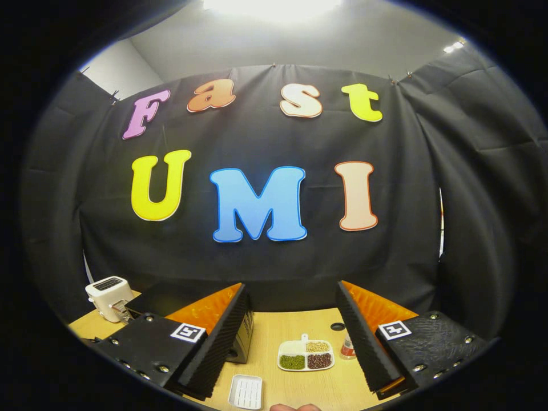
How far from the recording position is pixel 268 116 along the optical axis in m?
0.63

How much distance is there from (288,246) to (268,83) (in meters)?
0.78

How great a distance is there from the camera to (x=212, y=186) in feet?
2.04

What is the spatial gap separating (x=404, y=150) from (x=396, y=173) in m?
0.13

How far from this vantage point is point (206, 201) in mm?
622

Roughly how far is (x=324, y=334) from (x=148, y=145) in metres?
1.07

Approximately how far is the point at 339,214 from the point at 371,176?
0.21 meters

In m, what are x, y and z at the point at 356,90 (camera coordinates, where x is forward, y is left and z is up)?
(0.619, -0.366, 0.612)

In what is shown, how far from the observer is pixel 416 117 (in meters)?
0.56

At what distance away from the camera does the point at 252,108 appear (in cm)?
62.8

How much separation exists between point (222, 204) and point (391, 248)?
67.2 cm

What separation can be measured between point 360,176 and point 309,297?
0.56 metres

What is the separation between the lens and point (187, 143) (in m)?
0.63

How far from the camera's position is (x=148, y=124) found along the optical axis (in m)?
0.62

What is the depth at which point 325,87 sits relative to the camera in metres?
0.63

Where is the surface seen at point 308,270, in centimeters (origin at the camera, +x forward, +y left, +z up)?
(60.9, -12.1, -26.4)

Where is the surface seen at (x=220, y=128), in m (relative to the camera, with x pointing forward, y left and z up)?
(0.628, 0.213, 0.335)

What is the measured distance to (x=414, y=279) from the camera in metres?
0.57
